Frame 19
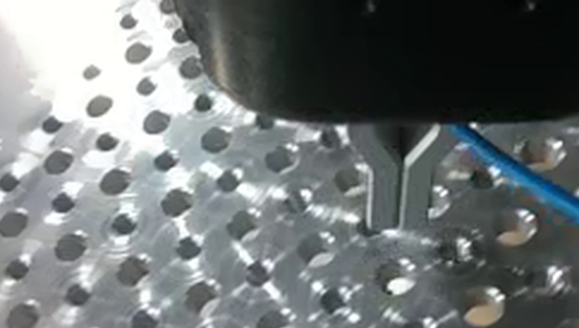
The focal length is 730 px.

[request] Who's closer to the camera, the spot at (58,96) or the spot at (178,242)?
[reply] spot at (178,242)
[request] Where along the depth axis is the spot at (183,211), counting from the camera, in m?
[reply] 0.185
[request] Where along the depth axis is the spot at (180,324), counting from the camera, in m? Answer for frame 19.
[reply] 0.166
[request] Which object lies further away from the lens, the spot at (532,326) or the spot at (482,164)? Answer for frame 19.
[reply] spot at (482,164)
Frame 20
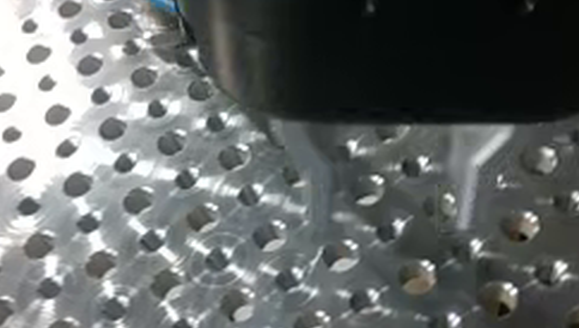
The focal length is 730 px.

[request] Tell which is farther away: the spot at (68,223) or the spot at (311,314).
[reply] spot at (68,223)
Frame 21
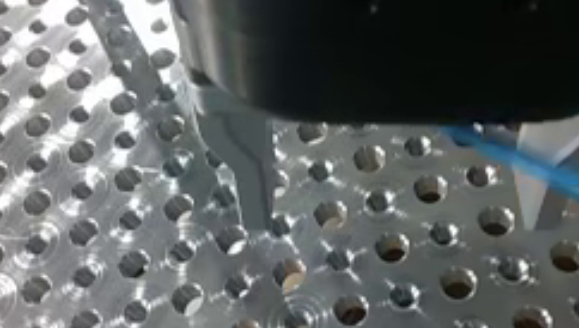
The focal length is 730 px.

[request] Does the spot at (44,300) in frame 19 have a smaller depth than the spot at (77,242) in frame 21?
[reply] yes
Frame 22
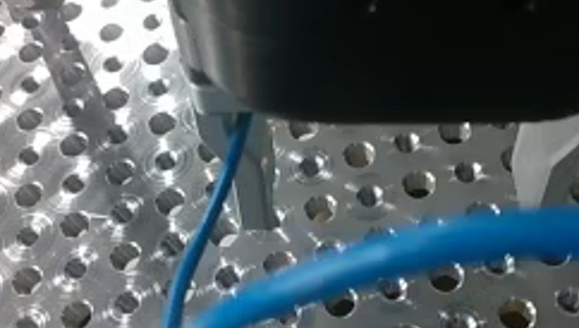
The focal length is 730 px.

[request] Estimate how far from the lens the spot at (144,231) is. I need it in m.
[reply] 0.211
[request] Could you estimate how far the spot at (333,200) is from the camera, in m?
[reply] 0.203
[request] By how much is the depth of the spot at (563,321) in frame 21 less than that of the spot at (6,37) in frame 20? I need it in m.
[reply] 0.081
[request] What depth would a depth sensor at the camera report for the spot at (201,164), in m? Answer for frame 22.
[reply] 0.219
